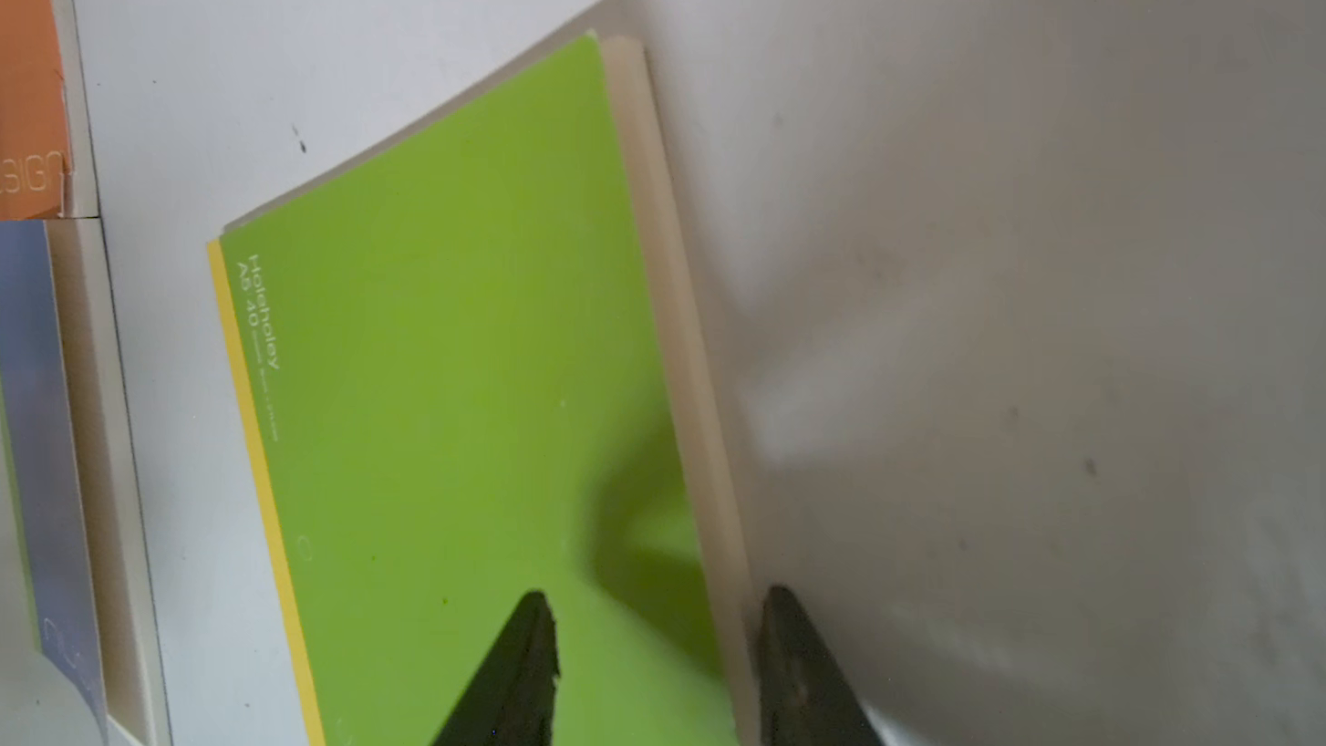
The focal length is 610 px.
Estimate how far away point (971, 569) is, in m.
0.082
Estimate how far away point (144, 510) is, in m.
0.219
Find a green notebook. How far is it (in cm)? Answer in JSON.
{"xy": [442, 322], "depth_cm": 11.5}
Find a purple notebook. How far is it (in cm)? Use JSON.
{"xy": [10, 242], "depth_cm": 25.7}
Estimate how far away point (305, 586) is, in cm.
15.6
